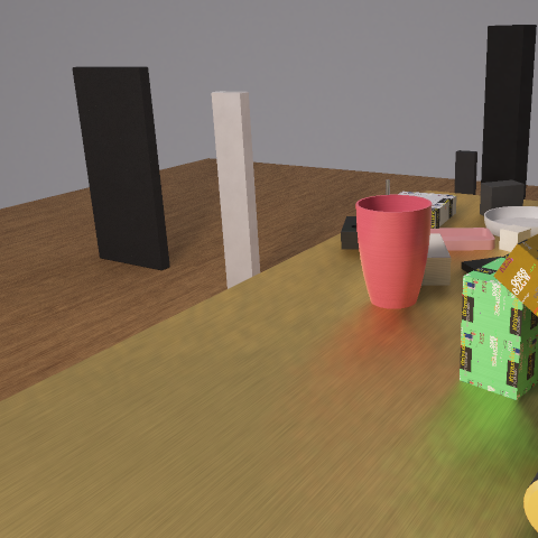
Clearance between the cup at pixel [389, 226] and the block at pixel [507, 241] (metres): 0.235 m
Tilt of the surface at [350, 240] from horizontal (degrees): 90 degrees
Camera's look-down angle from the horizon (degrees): 19 degrees
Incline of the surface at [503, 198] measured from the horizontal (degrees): 90 degrees
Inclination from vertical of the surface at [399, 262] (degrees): 7 degrees
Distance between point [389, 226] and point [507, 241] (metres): 0.331 m
